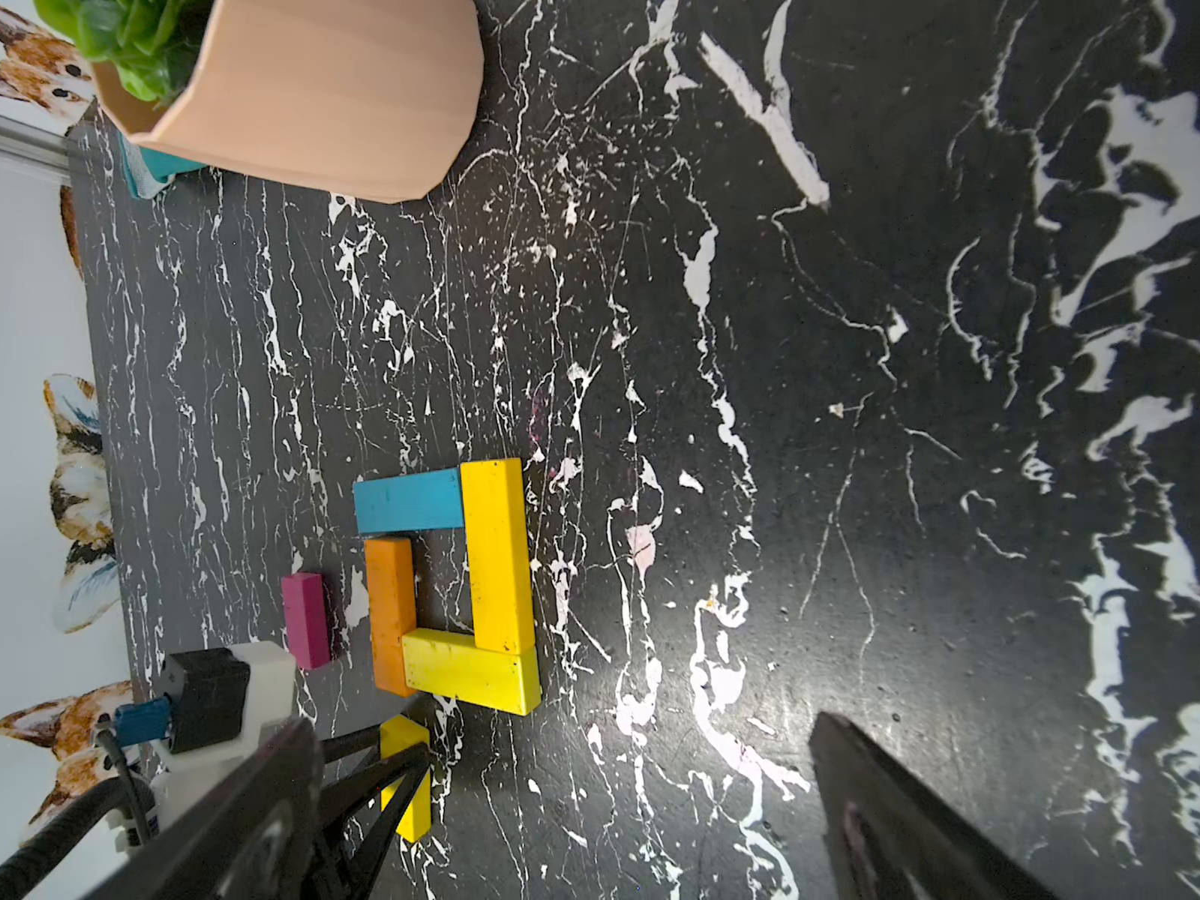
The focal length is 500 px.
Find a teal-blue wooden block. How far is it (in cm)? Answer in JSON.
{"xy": [409, 501], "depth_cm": 28.4}
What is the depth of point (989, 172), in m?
0.15
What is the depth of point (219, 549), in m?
0.45
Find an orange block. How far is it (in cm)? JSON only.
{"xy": [389, 551], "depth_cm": 29.7}
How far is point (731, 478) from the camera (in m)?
0.20
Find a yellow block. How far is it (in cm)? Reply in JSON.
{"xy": [469, 673], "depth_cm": 26.7}
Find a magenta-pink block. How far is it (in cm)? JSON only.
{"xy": [304, 601], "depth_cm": 34.8}
